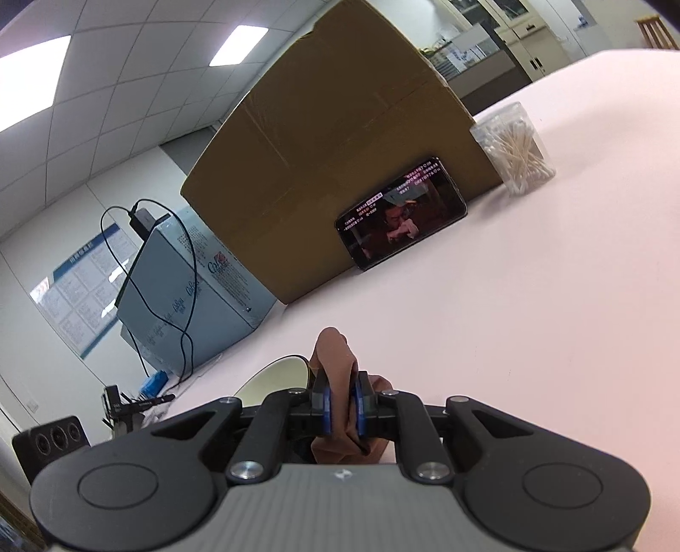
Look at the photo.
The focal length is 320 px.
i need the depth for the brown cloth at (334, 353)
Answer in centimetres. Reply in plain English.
The brown cloth at (334, 353) lies at roughly 12.2cm from the camera.

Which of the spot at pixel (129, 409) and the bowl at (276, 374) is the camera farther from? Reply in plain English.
From the camera's viewpoint, the farther of the spot at pixel (129, 409) and the bowl at (276, 374) is the spot at pixel (129, 409).

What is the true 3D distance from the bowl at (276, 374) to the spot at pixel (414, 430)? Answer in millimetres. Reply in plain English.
The 3D distance between the bowl at (276, 374) and the spot at pixel (414, 430) comes to 164mm.

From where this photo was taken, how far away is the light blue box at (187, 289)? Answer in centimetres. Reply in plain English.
Seen from the camera, the light blue box at (187, 289) lies at a depth of 59.8cm.

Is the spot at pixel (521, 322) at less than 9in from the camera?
Yes.

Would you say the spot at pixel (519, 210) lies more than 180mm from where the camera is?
Yes.

